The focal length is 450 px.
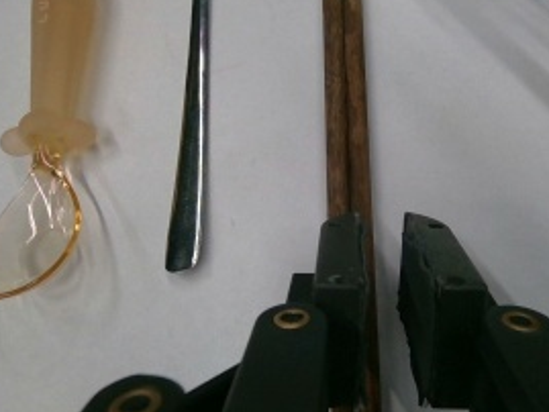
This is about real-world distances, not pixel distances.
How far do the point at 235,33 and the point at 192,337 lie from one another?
10.3cm

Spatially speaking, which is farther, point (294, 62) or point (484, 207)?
point (294, 62)

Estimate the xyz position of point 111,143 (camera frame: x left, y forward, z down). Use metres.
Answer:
(0.051, 0.150, -0.020)

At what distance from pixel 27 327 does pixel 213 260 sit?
0.053 meters

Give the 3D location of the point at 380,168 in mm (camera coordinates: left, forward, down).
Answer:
(-31, 127, -11)

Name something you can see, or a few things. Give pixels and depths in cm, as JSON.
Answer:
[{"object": "metal spoon", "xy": [192, 125], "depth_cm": 14.5}, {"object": "beige handle", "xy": [47, 125], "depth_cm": 14.5}]

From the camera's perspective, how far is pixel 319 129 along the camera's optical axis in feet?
0.448

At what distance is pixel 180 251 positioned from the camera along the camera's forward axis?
0.127 meters

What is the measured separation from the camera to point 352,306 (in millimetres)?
70

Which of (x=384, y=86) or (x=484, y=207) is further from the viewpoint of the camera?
(x=384, y=86)

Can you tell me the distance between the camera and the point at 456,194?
0.390 ft

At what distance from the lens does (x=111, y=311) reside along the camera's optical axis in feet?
0.417

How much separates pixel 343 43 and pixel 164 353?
0.109 m

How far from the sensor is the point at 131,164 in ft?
0.476

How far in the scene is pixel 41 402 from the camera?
120 mm

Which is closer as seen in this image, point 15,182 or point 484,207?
point 484,207

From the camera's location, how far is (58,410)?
118mm

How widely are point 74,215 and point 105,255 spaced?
0.017 m
